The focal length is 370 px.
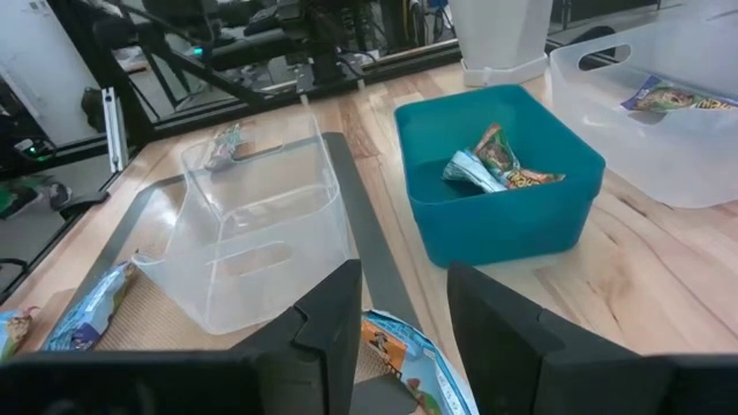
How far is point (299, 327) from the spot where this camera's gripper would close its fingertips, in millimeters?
49

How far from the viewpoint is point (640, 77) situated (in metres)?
0.404

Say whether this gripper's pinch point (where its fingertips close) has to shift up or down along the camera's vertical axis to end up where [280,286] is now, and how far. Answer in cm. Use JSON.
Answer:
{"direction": "down", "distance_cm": 3.5}

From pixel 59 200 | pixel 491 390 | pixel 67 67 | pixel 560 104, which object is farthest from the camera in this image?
pixel 67 67

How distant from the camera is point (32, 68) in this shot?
247.9 cm

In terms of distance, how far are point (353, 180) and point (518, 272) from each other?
0.216m

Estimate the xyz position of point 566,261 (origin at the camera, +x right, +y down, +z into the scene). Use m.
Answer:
(0.138, 0.036, 0.263)

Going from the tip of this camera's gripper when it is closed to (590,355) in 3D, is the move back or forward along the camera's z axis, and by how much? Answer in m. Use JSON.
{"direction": "back", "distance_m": 0.052}

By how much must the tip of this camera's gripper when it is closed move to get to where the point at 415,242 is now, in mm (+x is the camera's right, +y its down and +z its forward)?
(27, 9, 206)

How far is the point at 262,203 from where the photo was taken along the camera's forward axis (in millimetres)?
428

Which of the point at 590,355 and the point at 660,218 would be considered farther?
the point at 660,218

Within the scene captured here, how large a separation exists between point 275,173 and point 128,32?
9.85 inches

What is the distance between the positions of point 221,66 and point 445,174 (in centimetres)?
55.8

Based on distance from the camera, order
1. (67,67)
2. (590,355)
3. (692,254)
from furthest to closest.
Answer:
(67,67)
(692,254)
(590,355)

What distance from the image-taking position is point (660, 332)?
0.208 m

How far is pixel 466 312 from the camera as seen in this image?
0.295ft

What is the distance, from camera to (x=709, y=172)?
10.31 inches

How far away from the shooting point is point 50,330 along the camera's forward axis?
316mm

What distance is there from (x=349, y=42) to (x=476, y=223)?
1.810 ft

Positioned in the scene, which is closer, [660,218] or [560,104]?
[660,218]

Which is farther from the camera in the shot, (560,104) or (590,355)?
(560,104)

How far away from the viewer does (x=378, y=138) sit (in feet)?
1.634

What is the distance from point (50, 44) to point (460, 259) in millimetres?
3476

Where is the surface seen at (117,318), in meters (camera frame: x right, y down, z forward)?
(-0.212, 0.091, 0.311)

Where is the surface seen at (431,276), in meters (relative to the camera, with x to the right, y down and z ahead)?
(0.045, 0.050, 0.281)

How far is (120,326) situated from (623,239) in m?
0.394

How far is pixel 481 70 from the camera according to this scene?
0.560 meters
